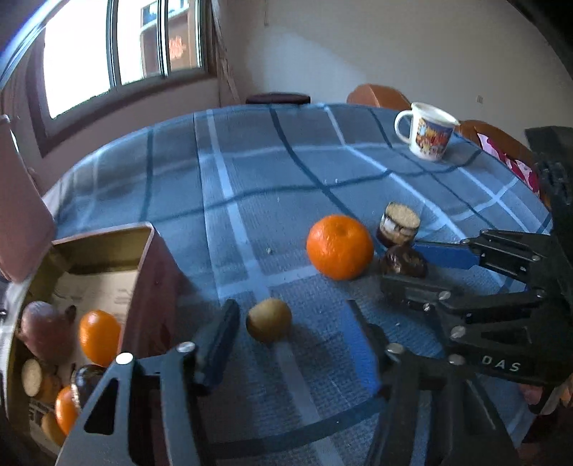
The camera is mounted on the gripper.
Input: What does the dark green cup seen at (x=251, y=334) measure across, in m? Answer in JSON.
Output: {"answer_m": null}
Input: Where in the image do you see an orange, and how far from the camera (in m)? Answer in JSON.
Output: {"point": [340, 247], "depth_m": 0.135}
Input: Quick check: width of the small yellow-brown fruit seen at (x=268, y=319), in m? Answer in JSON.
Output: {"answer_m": 0.027}
